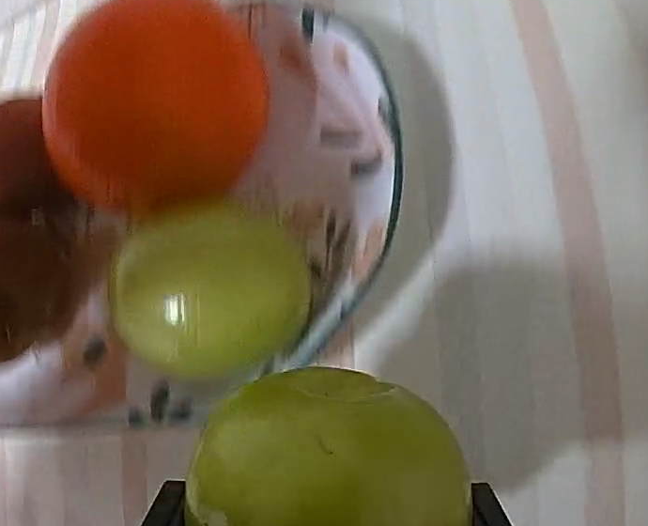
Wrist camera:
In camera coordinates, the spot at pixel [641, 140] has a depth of 0.163 metres.
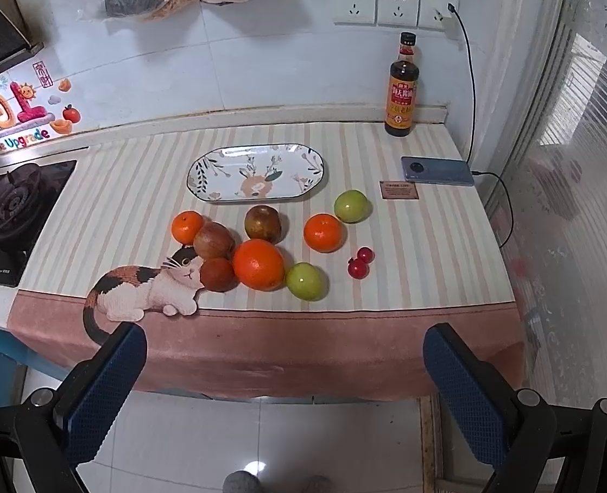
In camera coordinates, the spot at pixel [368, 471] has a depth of 0.985 metres.
